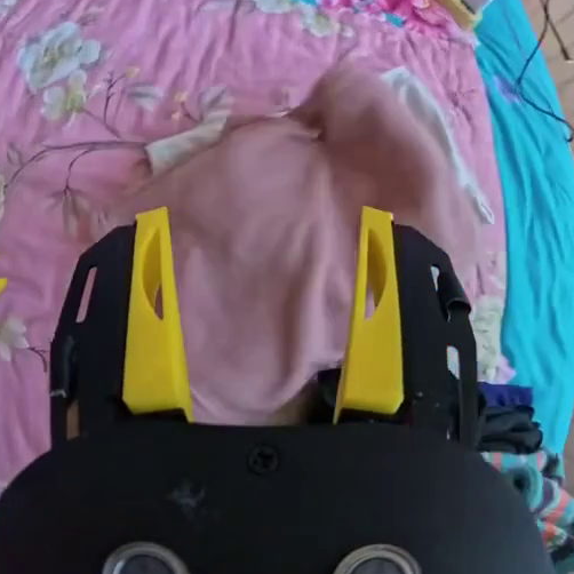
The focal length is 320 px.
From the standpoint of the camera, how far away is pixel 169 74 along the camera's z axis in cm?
28.6

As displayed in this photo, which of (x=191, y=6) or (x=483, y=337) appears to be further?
(x=483, y=337)

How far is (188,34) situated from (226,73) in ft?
0.257

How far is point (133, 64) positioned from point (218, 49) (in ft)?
0.343

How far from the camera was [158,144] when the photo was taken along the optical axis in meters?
0.277

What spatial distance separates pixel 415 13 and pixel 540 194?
36.1 centimetres

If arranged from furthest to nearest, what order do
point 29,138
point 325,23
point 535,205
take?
point 535,205, point 325,23, point 29,138

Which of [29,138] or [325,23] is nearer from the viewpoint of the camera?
[29,138]

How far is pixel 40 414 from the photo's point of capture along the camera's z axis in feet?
0.895

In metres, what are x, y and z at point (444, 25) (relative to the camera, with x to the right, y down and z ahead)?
(0.278, -0.412, 0.378)

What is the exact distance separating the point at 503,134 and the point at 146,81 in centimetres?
51.7

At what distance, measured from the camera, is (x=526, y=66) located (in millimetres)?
425

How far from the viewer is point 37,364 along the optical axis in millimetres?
272

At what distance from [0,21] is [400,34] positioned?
60.7cm

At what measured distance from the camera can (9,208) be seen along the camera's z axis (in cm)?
26.2

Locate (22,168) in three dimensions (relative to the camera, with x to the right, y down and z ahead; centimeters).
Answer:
(-29.0, -11.2, 25.9)

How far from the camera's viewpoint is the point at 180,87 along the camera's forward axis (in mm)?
290

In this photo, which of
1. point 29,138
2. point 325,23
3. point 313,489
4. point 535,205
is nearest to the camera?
point 313,489

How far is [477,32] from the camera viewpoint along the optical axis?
0.398 metres

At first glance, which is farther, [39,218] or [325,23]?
[325,23]

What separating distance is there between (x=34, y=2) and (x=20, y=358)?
0.482 meters

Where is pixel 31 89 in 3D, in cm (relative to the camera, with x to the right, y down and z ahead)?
(-30.2, -21.2, 24.9)

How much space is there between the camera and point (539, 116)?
424mm
